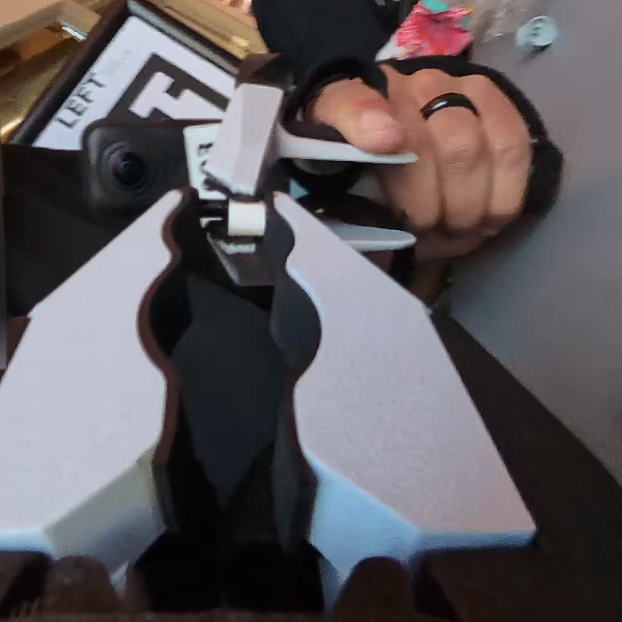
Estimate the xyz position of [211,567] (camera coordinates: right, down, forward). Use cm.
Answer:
(-4.1, 9.9, 23.6)

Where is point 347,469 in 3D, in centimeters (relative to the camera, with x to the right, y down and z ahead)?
(0.4, 1.8, 7.3)

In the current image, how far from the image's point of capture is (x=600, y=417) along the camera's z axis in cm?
16.7

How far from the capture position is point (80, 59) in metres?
0.605

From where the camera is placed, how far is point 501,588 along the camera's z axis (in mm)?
64

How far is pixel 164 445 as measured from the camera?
7.3 centimetres

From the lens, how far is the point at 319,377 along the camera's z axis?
85mm

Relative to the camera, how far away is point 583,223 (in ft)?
0.738

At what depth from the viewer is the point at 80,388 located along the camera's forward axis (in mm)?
79

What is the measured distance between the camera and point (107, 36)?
615 mm

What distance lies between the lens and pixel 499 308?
0.250 metres

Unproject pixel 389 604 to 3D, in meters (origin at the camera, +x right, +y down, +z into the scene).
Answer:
(0.007, 0.028, 0.061)
